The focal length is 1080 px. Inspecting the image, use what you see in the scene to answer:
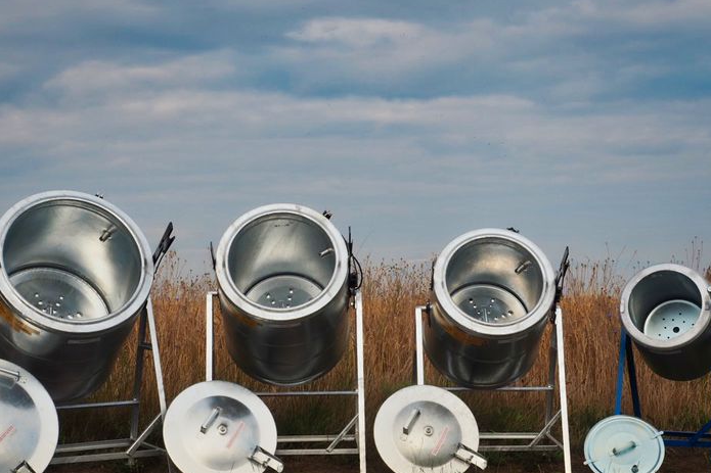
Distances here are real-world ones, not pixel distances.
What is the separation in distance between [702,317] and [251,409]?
10.7ft

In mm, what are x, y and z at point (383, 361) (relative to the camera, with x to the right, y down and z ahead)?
(281, 1272, 11003)

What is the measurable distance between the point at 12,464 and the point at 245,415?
5.21ft

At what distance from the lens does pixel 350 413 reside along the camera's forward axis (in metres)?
9.63

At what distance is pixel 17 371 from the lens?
280 inches

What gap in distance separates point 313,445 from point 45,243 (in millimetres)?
2767

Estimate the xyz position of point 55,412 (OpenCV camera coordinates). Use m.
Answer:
(-2.01, 1.18, 7.16)

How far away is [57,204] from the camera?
7.73m

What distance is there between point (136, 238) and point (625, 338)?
384 centimetres

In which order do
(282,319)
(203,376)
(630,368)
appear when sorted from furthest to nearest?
(203,376) > (630,368) > (282,319)

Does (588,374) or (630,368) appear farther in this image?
(588,374)

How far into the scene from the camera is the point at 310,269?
331 inches

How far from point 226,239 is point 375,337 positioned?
3966 millimetres

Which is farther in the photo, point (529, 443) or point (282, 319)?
point (529, 443)

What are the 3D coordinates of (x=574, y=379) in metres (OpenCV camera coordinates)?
(2.22, 1.45, 11.00)

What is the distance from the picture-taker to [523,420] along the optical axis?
9665 millimetres

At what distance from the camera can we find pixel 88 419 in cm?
920

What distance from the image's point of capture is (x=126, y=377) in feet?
32.7

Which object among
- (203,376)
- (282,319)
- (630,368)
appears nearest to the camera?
(282,319)

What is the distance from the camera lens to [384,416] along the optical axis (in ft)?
24.7

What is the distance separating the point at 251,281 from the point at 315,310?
1167 mm

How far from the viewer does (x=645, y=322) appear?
332 inches
